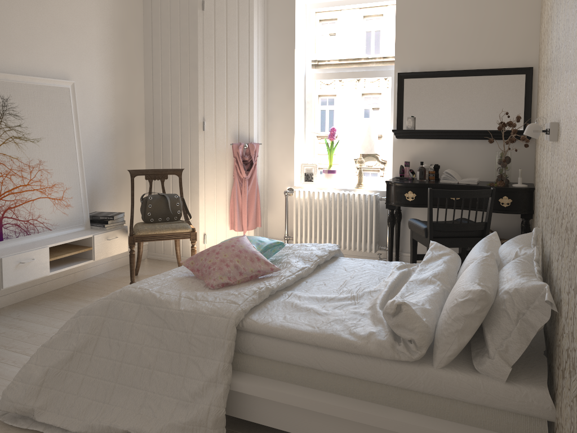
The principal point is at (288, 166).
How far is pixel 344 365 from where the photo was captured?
5.92 feet

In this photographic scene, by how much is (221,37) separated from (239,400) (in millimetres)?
3293

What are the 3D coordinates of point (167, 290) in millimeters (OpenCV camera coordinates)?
(-546, 559, 2247)

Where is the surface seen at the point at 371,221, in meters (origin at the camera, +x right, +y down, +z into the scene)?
(0.73, 0.49, 4.39)

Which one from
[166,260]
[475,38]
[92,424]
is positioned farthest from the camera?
[166,260]

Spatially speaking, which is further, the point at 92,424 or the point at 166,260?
the point at 166,260

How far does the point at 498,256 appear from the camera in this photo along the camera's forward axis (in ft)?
7.52

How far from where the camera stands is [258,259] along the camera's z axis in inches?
95.3

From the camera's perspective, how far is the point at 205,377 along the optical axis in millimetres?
1880

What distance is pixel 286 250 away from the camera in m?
2.94

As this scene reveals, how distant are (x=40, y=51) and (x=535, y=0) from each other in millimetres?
3770

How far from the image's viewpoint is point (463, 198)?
3.26m

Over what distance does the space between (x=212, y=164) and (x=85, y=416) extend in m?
2.72

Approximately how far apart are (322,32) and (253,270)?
3.15m

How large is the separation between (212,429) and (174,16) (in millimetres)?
3606

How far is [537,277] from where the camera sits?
5.69 ft

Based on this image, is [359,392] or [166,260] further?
[166,260]

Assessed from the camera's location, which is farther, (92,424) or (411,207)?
(411,207)

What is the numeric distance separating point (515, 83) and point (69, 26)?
354cm

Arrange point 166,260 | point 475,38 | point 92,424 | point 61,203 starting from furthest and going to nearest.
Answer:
point 166,260, point 475,38, point 61,203, point 92,424

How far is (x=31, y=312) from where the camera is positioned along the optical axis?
336 centimetres

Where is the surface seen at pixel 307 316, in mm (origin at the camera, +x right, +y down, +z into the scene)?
(79, 607, 2011)

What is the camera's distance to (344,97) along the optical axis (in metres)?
4.81
